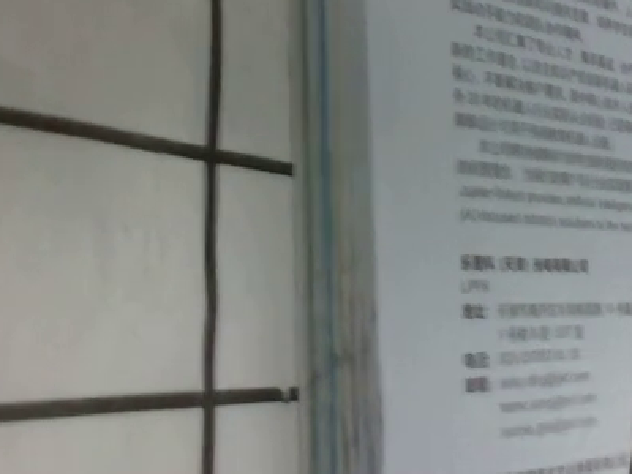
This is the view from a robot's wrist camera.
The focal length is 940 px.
Checking: how far is the spot at (119,473) from my camera right now?
A. 0.30m B. 0.15m
-> B
Guess how far the spot at (361,421) is from the lens.
A. 0.10m B. 0.19m C. 0.05m
-> B
How much larger is the depth of the spot at (411,332) than that of the spot at (242,315)?
A. 0.03m B. 0.05m
-> A
Determine whether the spot at (300,149) or the spot at (455,139) is closer to the camera.
A. the spot at (300,149) B. the spot at (455,139)
-> A
